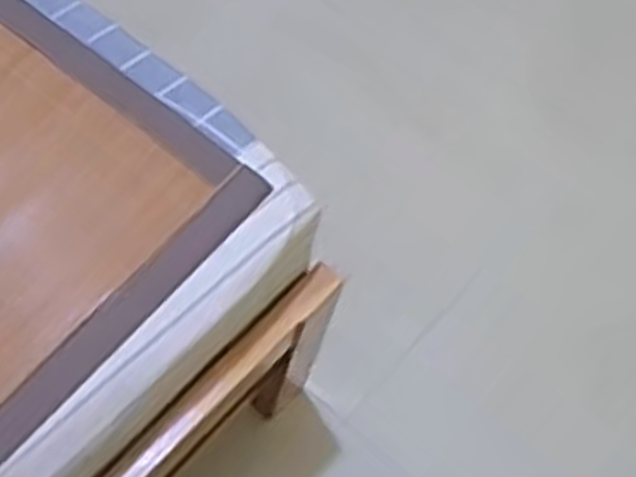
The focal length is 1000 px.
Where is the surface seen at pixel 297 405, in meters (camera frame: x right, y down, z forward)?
(-0.038, 0.248, 1.554)

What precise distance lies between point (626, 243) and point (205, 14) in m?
0.877

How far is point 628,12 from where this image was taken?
6.634 ft

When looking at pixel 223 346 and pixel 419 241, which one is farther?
pixel 419 241

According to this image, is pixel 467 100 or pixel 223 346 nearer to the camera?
pixel 223 346

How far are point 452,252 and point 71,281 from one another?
3.567 ft

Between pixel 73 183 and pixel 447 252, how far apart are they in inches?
41.08

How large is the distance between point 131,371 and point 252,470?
22.25 inches

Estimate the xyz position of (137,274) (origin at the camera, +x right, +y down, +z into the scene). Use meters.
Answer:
(-0.192, 0.039, 1.056)

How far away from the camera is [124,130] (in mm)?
1135

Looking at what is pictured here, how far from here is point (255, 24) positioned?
1.995 metres

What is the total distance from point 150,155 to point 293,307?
9.70 inches

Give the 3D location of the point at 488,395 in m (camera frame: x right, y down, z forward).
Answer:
(0.293, 0.280, 1.972)

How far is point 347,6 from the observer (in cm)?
202.3

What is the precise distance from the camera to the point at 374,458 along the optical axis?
78.42 inches

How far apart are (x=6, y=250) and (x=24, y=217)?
0.043 meters

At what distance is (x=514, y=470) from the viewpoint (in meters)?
1.939

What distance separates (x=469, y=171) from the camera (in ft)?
6.564

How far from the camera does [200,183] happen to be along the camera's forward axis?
1.117m

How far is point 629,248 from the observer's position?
6.360 feet
